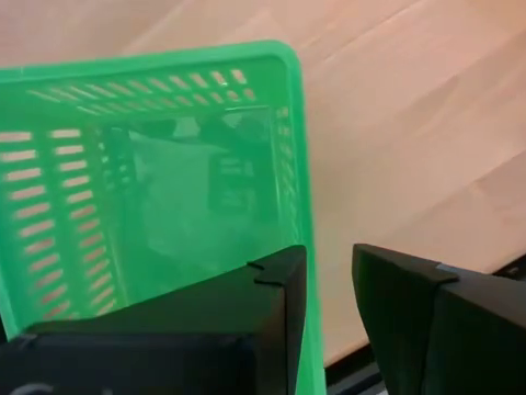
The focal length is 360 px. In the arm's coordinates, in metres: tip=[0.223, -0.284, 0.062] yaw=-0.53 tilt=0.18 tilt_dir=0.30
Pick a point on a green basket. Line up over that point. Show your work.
Green basket: pixel (130, 157)
Going straight down, the gripper lands at: (292, 207)
Gap right in the picture ≈ -0.082 m
Gap up in the picture ≈ 0.026 m
Picture right, in the arm's axes = (cos(yaw), sin(yaw)) = (cos(-0.53), sin(-0.53)) = (0.863, -0.506)
Picture up, in the arm's axes = (-sin(yaw), cos(yaw)) = (0.506, 0.863)
Move = gap right * picture right + gap up * picture up = -0.082 * (0.863, -0.506) + 0.026 * (0.506, 0.863) = (-0.058, 0.064) m
New position = tip + move = (0.223, -0.284) + (-0.058, 0.064) = (0.165, -0.220) m
Length of the move = sqrt((-0.058)^2 + 0.064^2) = 0.086 m
Lined up to begin with (within 0.02 m)? 0.086 >= 0.02, so no
